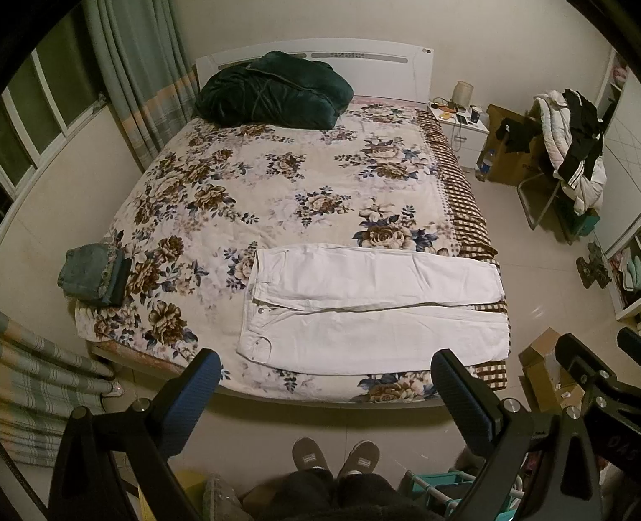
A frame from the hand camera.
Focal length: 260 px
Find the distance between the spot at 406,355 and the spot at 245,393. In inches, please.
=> 19.5 inches
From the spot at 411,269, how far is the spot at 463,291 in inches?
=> 7.8 inches
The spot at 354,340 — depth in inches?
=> 28.3 inches
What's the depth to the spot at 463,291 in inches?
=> 29.9 inches
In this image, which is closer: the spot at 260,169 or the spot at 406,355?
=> the spot at 406,355
